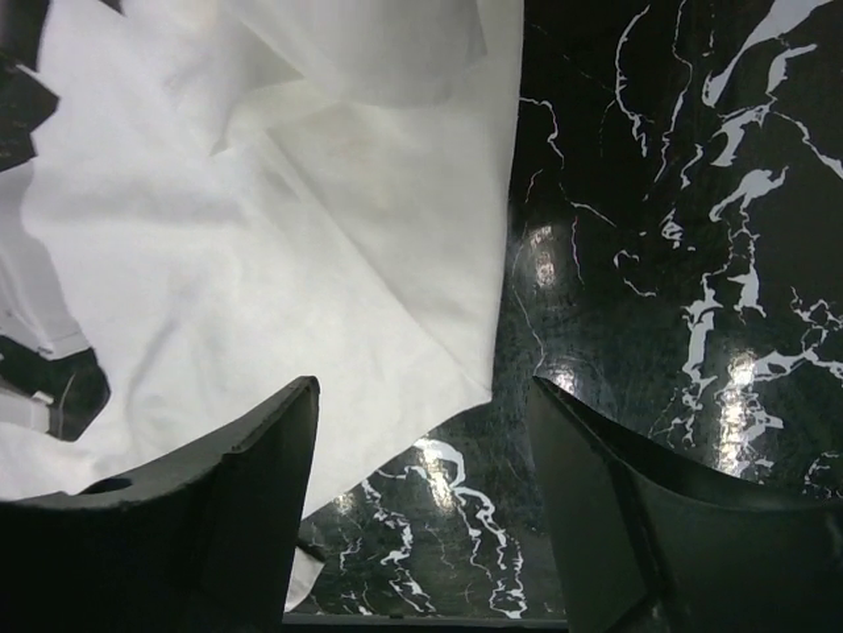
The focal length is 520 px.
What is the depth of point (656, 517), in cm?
6.8
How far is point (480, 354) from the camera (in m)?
0.209
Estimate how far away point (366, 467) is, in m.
0.264
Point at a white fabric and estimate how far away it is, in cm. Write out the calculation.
Pixel: (329, 247)
Opposite edges: (34, 236), (503, 262)
Apparent span = sqrt((503 - 34)**2 + (262 - 236)**2) = 470 px
Actual span ~ 18.4 cm
Depth = focal length * actual span / apparent span = 520 * 18.4 / 470 = 20.4 cm
